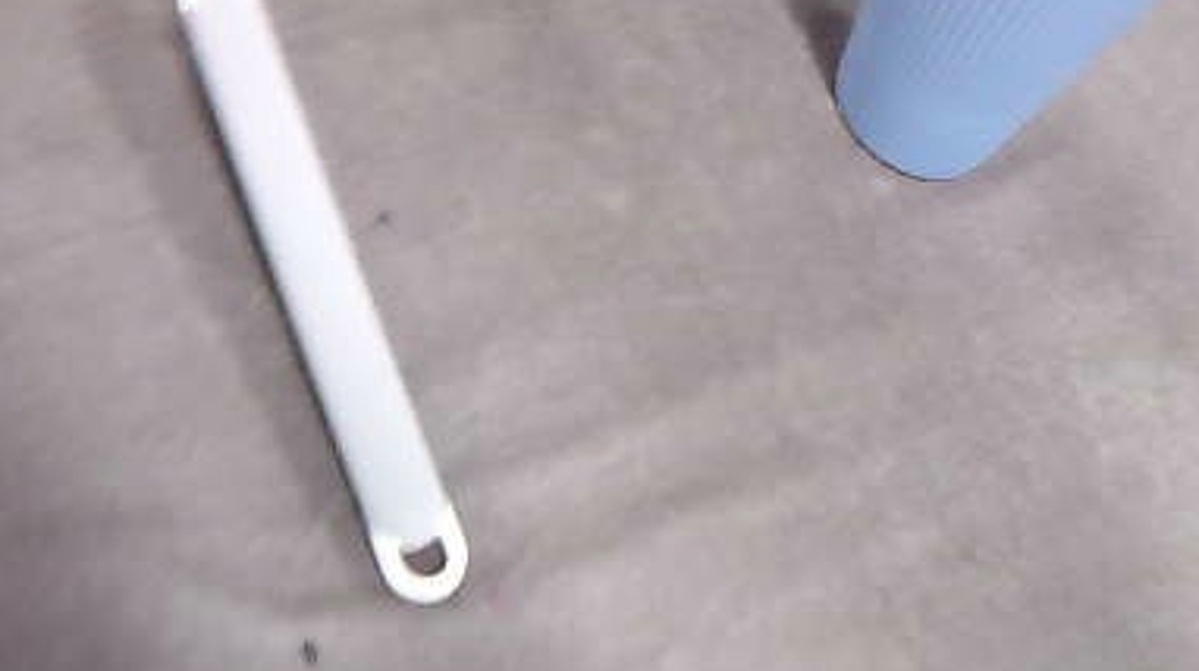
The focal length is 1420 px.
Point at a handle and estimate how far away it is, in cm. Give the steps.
Pixel: (262, 120)
Edge pixels: (284, 300), (361, 272)
Span in the image = sqrt((361 - 284)^2 + (300 - 272)^2) = 82 px
Real span ≈ 1.9 cm
Distance = focal length * real span / span in the image = 1420 * 1.9 / 82 = 32.9 cm
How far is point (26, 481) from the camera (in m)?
0.31
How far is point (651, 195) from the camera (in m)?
0.41
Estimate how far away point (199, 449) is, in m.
0.33
